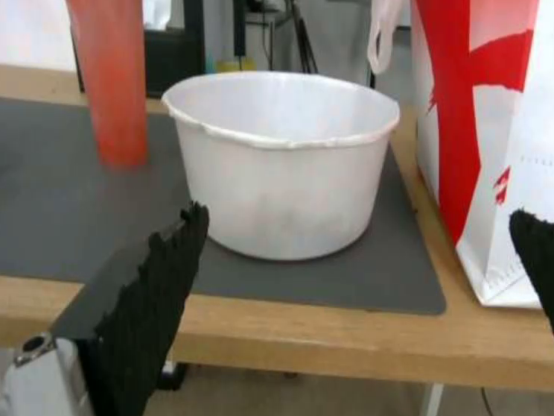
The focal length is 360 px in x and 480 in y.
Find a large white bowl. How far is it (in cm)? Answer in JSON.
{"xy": [314, 180], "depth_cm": 27.5}
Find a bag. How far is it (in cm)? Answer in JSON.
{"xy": [550, 51], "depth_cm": 23.1}
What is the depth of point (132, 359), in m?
0.080
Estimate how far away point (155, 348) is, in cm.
9.0
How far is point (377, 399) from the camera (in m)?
1.275
